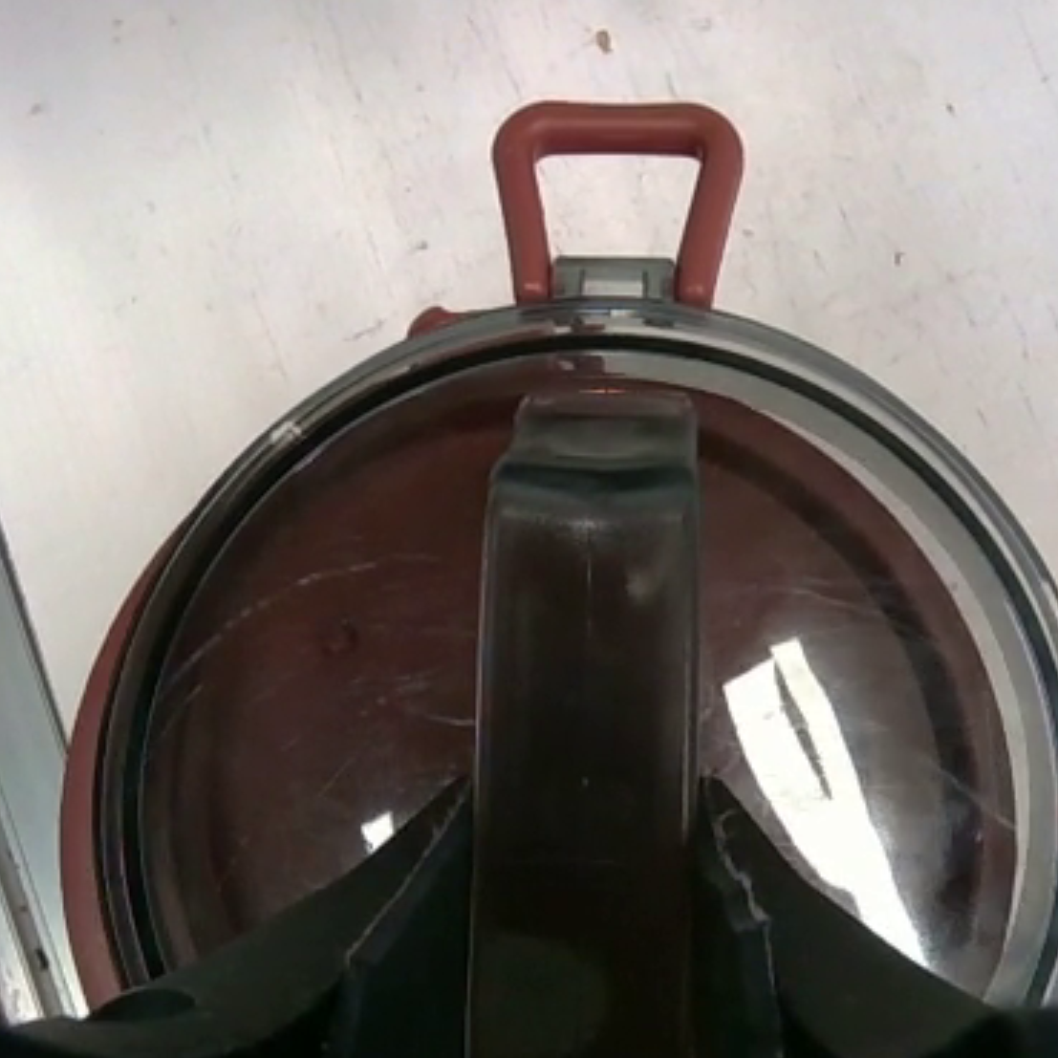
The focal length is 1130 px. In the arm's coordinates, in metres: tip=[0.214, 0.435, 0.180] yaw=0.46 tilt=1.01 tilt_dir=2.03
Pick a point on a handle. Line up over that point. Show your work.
Handle: at (543, 130)
Spot straight below the gripper: (589, 804)
Gap right in the image ≈ -0.010 m
Gap up in the image ≈ 0.102 m
Image right, in the arm's axes = (cos(yaw), sin(yaw)) = (cos(0.46), sin(0.46)) = (0.896, 0.444)
Image up, in the arm's axes = (-sin(yaw), cos(yaw)) = (-0.444, 0.896)
Move = gap right × image right + gap up × image up = -0.010 × (0.896, 0.444) + 0.102 × (-0.444, 0.896) = (-0.054, 0.087) m
Target = tip + move = (0.214, 0.435) + (-0.054, 0.087) = (0.160, 0.522) m
Distance to move = √((-0.054)² + 0.087²) = 0.102 m
Lined up already (within 0.02 m)? 0.102 ≥ 0.02, so no
